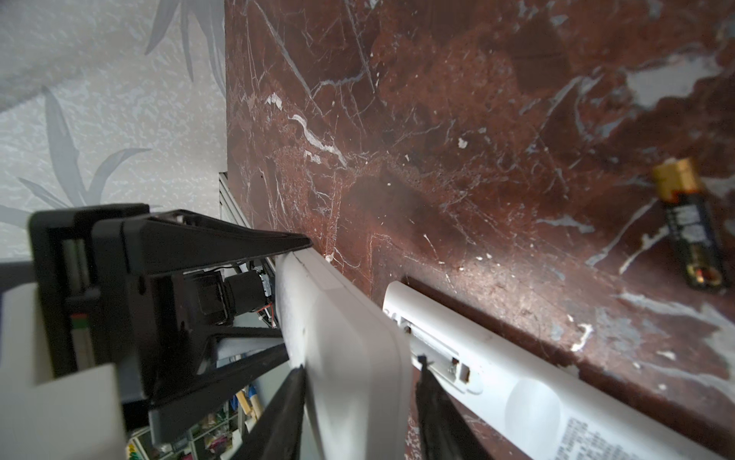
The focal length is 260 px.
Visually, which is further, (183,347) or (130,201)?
(130,201)

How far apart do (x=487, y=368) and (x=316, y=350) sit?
107mm

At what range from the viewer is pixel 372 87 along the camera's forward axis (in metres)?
0.203

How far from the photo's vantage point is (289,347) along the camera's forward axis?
5.09 inches

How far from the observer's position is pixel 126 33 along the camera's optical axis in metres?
0.420

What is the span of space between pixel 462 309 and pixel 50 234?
202 mm

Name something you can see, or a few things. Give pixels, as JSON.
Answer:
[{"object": "battery", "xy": [691, 223]}]

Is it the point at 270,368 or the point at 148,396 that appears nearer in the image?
the point at 148,396

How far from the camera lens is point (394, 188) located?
0.202 metres

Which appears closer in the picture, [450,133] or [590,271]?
[590,271]

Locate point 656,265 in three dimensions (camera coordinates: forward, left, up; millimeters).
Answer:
(102, -118, -12)

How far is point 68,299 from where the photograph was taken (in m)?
0.096

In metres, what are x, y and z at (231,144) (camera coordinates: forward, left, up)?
(0.514, 0.253, 0.162)

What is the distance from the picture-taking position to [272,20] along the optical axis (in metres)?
0.305

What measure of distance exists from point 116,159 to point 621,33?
69.9 centimetres

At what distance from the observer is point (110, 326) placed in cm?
10.1

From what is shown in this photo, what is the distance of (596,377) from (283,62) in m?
0.367

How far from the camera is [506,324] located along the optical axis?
0.152 meters
